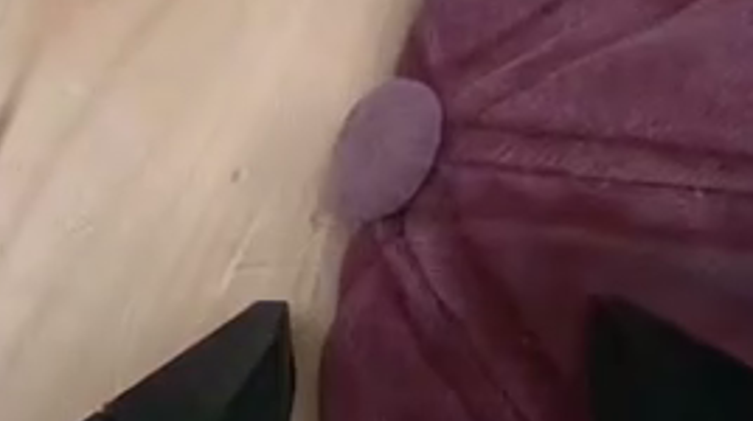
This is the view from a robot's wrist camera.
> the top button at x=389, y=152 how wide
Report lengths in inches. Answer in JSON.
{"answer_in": 0.4}
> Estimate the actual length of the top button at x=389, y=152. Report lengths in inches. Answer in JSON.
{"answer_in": 0.8}
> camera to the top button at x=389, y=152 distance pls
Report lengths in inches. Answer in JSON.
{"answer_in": 4.3}
